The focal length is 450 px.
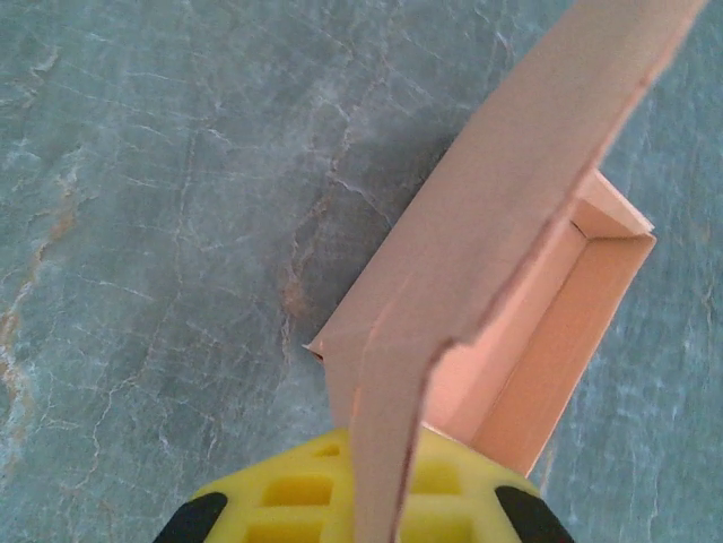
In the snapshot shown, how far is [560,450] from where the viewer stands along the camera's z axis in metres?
0.247

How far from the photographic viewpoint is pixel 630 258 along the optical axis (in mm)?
214

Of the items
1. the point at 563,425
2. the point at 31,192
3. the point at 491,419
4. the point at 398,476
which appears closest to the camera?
the point at 398,476

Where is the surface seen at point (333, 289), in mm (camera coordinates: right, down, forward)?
(-11, 8, 214)

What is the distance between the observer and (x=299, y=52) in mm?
220

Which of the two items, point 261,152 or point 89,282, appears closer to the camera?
point 89,282

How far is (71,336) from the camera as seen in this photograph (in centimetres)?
17.7

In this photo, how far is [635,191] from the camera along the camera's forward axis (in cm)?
28.5

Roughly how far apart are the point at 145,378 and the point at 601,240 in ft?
0.750

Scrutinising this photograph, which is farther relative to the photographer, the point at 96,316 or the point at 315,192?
the point at 315,192

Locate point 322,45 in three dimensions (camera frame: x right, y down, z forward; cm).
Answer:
(-1.7, -11.5, 22.4)

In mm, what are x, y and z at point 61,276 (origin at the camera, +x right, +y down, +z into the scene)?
(-119, 2, 178)

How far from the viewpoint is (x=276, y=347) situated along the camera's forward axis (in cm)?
20.3

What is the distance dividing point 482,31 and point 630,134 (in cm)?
12.1

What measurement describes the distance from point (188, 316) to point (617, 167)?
0.270 meters

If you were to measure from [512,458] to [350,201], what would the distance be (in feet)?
0.472

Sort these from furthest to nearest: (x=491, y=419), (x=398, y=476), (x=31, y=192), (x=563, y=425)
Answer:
(x=563, y=425) > (x=491, y=419) > (x=31, y=192) > (x=398, y=476)

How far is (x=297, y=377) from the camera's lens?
0.205 meters

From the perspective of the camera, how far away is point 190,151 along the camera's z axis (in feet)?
0.653

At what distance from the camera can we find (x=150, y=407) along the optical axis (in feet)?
0.604

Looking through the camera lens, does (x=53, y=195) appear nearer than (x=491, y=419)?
Yes

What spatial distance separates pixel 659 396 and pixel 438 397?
0.532 feet

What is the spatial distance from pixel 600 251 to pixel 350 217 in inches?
5.09
